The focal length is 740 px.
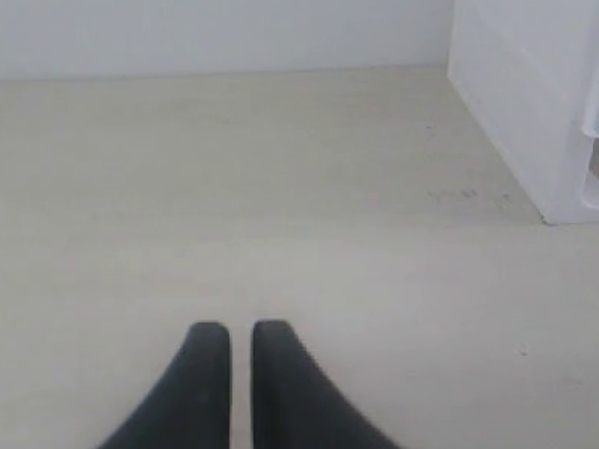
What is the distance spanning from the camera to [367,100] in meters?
0.618

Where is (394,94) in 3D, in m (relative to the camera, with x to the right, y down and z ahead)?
(0.079, -0.109, 0.625)

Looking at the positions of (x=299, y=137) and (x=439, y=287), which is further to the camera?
(x=299, y=137)

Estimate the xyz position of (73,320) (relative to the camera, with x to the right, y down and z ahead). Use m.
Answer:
(-0.123, 0.052, 0.399)

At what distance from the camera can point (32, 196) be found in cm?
49.9

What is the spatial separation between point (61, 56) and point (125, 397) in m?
0.397

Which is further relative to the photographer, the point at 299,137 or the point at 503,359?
the point at 299,137

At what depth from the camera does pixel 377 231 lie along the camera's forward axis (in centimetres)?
46.5

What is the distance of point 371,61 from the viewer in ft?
2.203

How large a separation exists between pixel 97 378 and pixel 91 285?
7.4cm

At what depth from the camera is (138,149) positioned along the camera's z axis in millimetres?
554

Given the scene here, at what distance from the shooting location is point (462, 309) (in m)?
0.408

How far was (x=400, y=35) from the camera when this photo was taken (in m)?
0.662

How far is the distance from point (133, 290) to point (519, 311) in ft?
0.694

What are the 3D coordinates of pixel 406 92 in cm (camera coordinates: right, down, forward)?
(8.9, -11.1, 62.7)

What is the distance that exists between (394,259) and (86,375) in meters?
0.186

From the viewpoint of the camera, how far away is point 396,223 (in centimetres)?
47.2

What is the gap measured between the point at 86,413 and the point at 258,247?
0.490ft

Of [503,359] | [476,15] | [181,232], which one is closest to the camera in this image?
[503,359]

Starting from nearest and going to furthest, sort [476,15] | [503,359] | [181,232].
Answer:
[503,359]
[181,232]
[476,15]

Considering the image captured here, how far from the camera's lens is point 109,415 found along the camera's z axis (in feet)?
1.134

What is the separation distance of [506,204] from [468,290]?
0.305 ft

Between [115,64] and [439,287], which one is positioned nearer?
[439,287]
